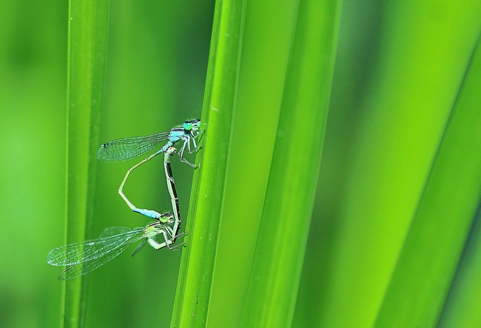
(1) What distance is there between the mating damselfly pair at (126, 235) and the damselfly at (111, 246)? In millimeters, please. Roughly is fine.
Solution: roughly 4 millimeters
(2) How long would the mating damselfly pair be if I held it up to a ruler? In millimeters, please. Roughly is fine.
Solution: roughly 38 millimeters
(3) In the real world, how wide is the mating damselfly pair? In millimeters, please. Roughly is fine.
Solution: roughly 23 millimeters
